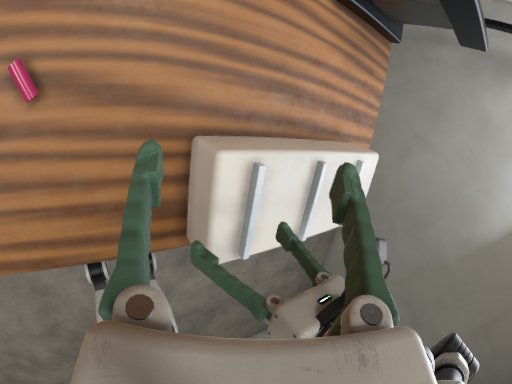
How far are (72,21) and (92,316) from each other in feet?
6.189

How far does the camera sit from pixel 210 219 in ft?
1.402

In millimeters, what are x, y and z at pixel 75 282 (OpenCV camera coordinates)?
(-1168, 585, 1224)

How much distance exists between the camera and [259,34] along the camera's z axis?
0.441m

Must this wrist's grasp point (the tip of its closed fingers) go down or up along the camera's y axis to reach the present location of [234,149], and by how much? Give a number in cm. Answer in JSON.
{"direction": "up", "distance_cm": 5.4}

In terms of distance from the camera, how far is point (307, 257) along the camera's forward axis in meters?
0.308

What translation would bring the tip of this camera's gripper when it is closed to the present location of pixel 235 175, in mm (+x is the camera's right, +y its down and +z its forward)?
(-30, -11, 236)

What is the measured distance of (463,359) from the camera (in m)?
0.230

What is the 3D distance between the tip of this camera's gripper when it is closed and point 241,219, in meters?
0.296

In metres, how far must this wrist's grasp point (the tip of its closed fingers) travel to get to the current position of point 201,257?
0.147

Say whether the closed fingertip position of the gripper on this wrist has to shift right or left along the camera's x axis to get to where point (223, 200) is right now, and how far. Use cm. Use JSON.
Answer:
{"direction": "left", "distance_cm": 5.1}

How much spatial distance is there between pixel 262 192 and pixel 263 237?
113 mm

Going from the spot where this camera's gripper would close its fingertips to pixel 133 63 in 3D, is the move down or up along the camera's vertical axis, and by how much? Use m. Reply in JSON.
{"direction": "up", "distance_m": 0.198}

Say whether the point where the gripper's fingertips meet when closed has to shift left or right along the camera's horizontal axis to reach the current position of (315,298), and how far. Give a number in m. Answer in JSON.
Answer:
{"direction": "right", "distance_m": 0.063}

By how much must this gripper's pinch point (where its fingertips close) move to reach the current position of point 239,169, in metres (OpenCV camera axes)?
(-0.023, -0.021, 0.236)

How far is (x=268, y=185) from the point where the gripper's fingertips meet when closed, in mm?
292

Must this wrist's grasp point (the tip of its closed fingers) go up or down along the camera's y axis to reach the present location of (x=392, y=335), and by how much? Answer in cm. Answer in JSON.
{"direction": "down", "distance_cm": 5.8}

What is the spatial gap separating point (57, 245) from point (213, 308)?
200.6 cm

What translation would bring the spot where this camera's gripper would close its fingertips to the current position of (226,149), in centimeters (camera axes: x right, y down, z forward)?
(-4.4, -5.2, 21.8)

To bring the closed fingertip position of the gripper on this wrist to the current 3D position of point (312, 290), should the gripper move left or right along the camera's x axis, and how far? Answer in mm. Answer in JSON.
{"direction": "right", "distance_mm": 62}
